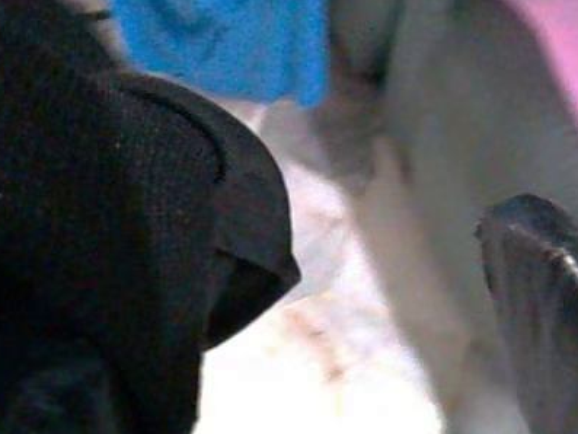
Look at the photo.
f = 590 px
Let me know whether the spot at pixel [383, 169] is farther from the camera than 20 in. Yes or no? yes
What distance separates the spot at pixel [109, 351] from the spot at pixel [577, 337]? Round it. roughly 2 in
Relative to the camera, is the spot at pixel [238, 408] farther off than the spot at pixel [428, 292]? Yes or no? no
From where this photo was taken, how far away is the spot at pixel [577, 337]? Round it. roughly 3 in
What's farther from the viewpoint: the spot at pixel [69, 408] or the spot at pixel [361, 198]? the spot at pixel [361, 198]
Is the spot at pixel [109, 351] in excess of 1 in from the lens? Yes or no? yes
Estimate the true distance between the spot at pixel [383, 169] and the spot at pixel [238, 408]. Round it. roughly 20 in
Please compute the straight-line distance between the spot at pixel [361, 198] and the spot at pixel [69, 408]. Round it. roughly 38 in
